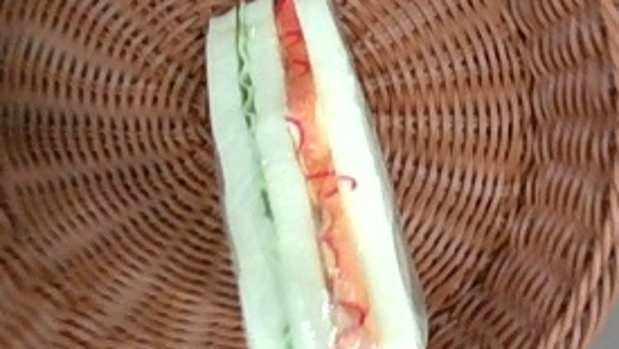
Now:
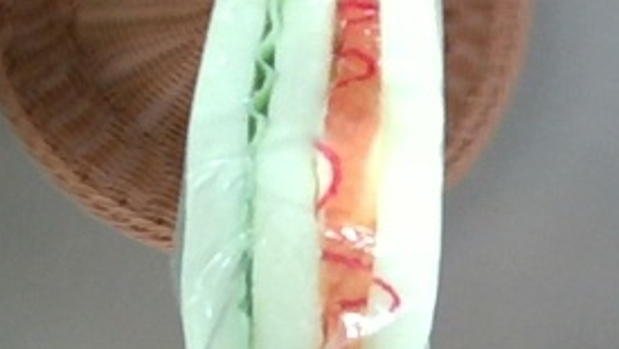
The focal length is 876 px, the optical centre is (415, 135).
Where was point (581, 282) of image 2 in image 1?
out of view
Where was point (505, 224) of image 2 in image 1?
out of view
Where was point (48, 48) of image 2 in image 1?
out of view
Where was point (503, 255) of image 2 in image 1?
out of view
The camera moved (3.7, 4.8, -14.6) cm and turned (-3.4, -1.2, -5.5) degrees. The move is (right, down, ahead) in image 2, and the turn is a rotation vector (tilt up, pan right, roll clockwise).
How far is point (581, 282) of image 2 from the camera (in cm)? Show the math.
In image 1: out of view, so can't triangulate
Depth ≈ 55.0 cm
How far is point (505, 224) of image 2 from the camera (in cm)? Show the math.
In image 1: out of view, so can't triangulate
Depth ≈ 54.1 cm
